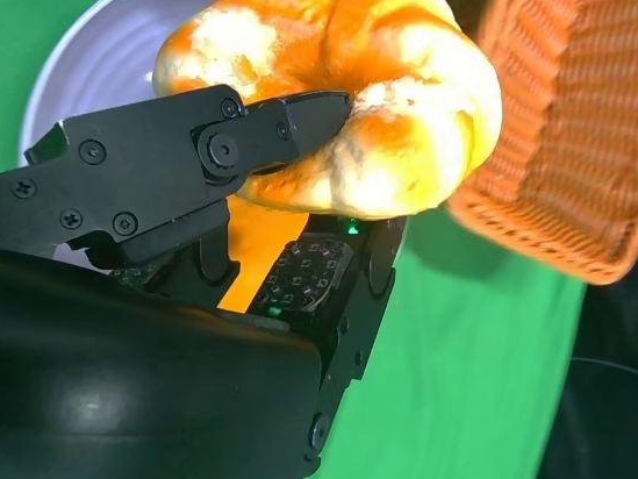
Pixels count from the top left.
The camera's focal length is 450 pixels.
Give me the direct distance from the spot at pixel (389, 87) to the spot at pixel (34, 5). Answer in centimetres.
It comes to 15.3 cm.
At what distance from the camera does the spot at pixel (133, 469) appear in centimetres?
Its depth is about 6.9 cm.
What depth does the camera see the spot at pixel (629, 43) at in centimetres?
Around 32.6 cm.
